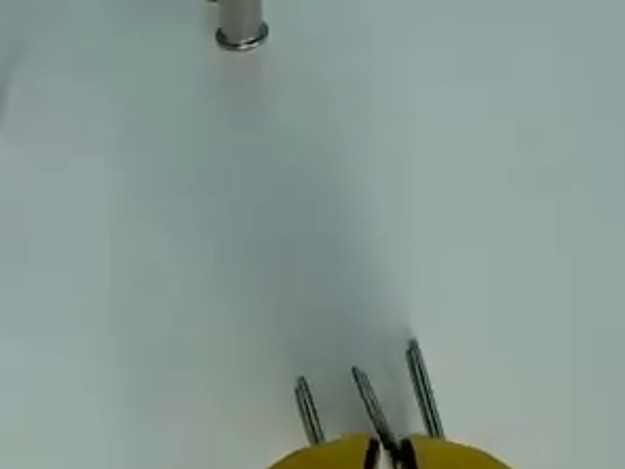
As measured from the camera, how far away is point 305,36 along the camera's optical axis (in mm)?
204

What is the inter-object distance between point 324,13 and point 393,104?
7.3 cm

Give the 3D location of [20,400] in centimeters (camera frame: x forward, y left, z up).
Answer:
(12.3, 10.3, -5.5)

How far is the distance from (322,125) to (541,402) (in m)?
0.132

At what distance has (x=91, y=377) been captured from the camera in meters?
0.128

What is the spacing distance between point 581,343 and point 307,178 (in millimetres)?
117

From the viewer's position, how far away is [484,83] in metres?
0.193

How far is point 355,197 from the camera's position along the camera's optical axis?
16.1 centimetres

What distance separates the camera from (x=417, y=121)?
0.179 m

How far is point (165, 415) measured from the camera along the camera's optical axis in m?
0.124

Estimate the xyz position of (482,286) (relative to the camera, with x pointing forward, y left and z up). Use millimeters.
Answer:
(145, -58, -18)

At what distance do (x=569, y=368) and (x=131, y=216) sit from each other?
165 mm

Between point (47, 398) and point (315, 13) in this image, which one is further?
point (315, 13)

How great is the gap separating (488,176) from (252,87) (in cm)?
10.6

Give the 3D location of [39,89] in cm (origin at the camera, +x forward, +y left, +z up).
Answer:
(18.9, 14.1, 7.3)

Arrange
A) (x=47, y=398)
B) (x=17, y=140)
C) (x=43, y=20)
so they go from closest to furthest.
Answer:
(x=47, y=398)
(x=17, y=140)
(x=43, y=20)

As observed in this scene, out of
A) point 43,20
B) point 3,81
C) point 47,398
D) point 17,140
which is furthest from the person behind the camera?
point 43,20

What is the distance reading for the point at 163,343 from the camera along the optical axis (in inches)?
5.31

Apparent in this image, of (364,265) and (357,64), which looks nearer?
(364,265)

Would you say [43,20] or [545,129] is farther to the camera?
[43,20]

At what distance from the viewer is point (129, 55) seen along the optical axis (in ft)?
0.649

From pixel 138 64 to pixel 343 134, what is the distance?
10.8 centimetres

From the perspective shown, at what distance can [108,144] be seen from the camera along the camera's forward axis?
17.2 cm
